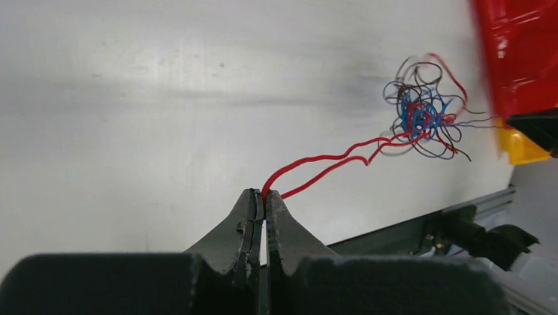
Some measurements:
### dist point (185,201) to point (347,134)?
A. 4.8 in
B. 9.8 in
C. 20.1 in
B.

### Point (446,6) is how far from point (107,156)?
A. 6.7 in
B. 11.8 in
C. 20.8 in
C.

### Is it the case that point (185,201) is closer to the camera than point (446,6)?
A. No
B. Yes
B.

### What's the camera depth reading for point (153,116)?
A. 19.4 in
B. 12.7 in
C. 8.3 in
B.

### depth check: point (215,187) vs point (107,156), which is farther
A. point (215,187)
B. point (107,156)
A.

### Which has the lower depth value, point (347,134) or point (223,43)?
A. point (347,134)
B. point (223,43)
B.

